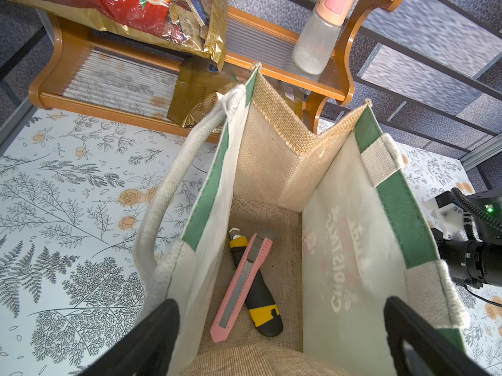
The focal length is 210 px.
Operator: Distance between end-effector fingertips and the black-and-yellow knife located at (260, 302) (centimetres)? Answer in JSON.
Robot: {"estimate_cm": 22.7}
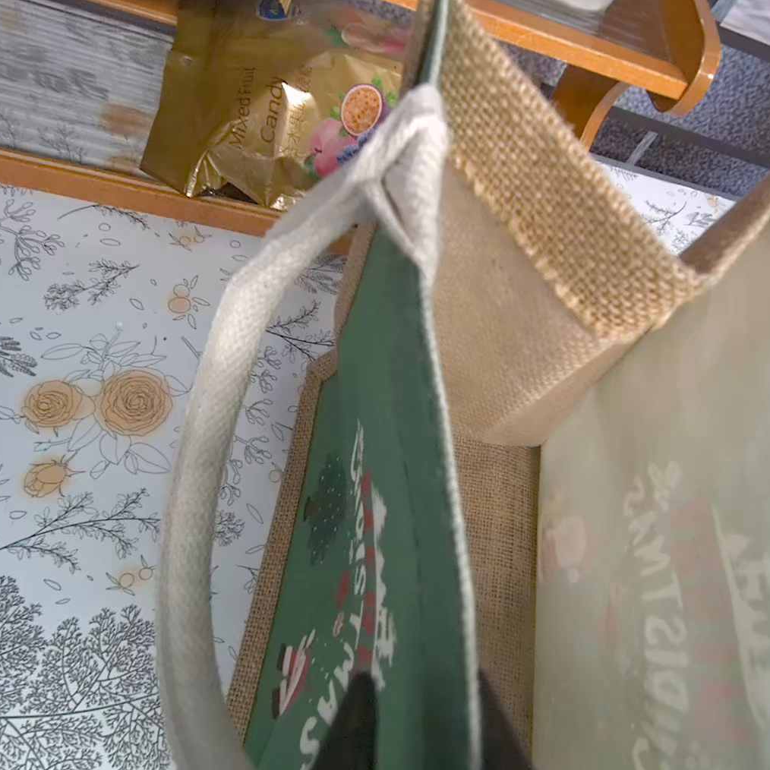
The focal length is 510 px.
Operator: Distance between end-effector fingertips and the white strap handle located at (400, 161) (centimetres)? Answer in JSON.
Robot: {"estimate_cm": 8.9}
